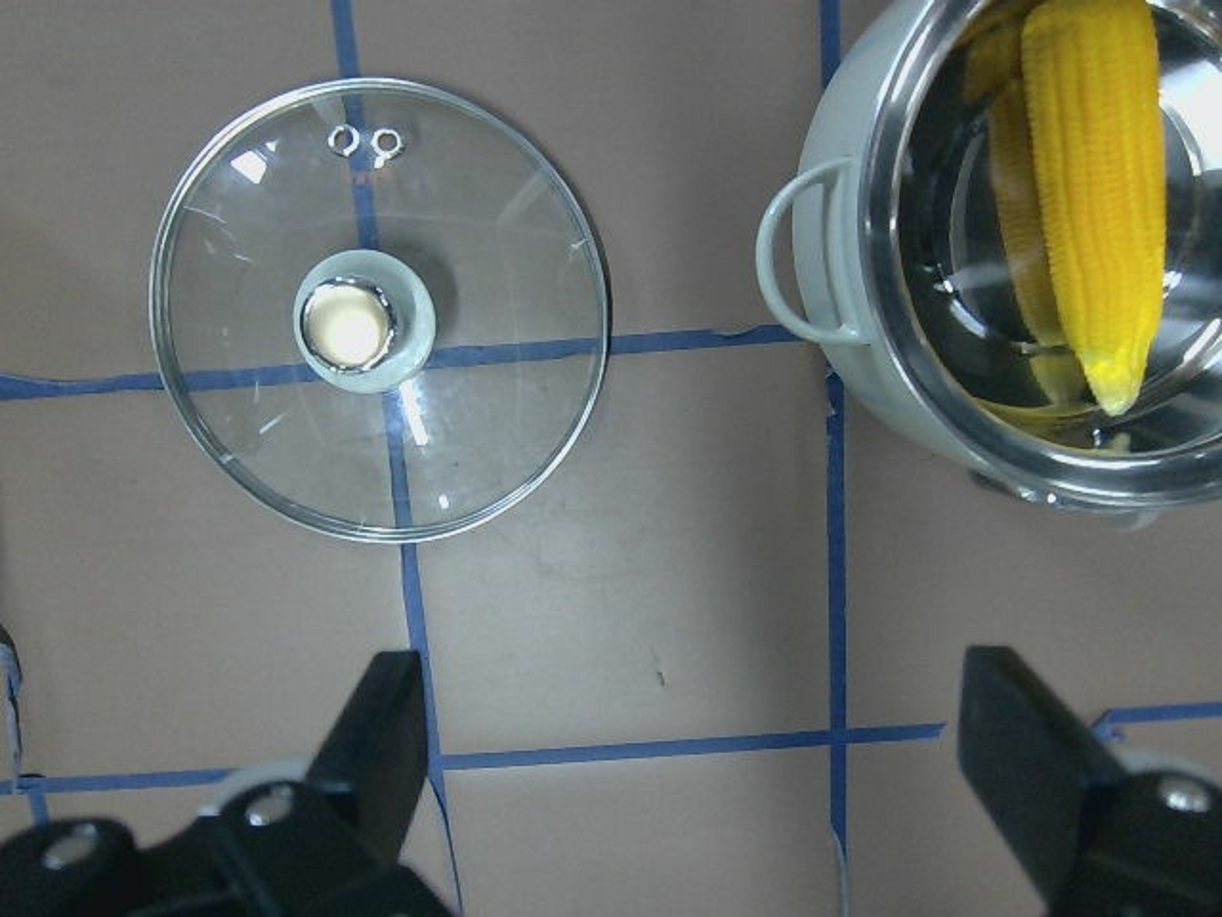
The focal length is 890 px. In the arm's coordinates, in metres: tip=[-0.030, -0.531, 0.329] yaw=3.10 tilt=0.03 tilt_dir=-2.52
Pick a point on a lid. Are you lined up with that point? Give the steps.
Lid: pixel (379, 300)
Going straight down, the gripper lands at: (648, 414)
Gap right in the image ≈ -0.123 m
Gap up in the image ≈ 0.063 m
Image right, in the arm's axes = (cos(yaw), sin(yaw)) = (cos(3.10), sin(3.10)) = (-0.999, 0.042)
Image up, in the arm's axes = (-sin(yaw), cos(yaw)) = (-0.042, -0.999)
Move = gap right * image right + gap up * image up = -0.123 * (-0.999, 0.042) + 0.063 * (-0.042, -0.999) = (0.120, -0.068) m
Goal = tip + move = (-0.030, -0.531) + (0.120, -0.068) = (0.090, -0.599) m
Length of the move = sqrt(0.120^2 + (-0.068)^2) = 0.138 m
Lined up (within 0.02 m)? 0.138 >= 0.02, so no
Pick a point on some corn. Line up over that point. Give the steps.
Corn: pixel (1089, 48)
Going straight down, the gripper lands at: (648, 414)
Gap right in the image ≈ 0.177 m
Gap up in the image ≈ 0.157 m
Image right, in the arm's axes = (cos(yaw), sin(yaw)) = (cos(3.10), sin(3.10)) = (-0.999, 0.042)
Image up, in the arm's axes = (-sin(yaw), cos(yaw)) = (-0.042, -0.999)
Move = gap right * image right + gap up * image up = 0.177 * (-0.999, 0.042) + 0.157 * (-0.042, -0.999) = (-0.183, -0.149) m
Goal = tip + move = (-0.030, -0.531) + (-0.183, -0.149) = (-0.213, -0.680) m
Length of the move = sqrt((-0.183)^2 + (-0.149)^2) = 0.236 m
Lined up already (within 0.02 m)? 0.236 >= 0.02, so no
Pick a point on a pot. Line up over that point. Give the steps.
Pot: pixel (875, 201)
Going straight down, the gripper lands at: (648, 414)
Gap right in the image ≈ 0.083 m
Gap up in the image ≈ 0.097 m
Image right, in the arm's axes = (cos(yaw), sin(yaw)) = (cos(3.10), sin(3.10)) = (-0.999, 0.042)
Image up, in the arm's axes = (-sin(yaw), cos(yaw)) = (-0.042, -0.999)
Move = gap right * image right + gap up * image up = 0.083 * (-0.999, 0.042) + 0.097 * (-0.042, -0.999) = (-0.087, -0.093) m
Goal = tip + move = (-0.030, -0.531) + (-0.087, -0.093) = (-0.117, -0.624) m
Length of the move = sqrt((-0.087)^2 + (-0.093)^2) = 0.127 m
Lined up already (within 0.02 m)? 0.127 >= 0.02, so no
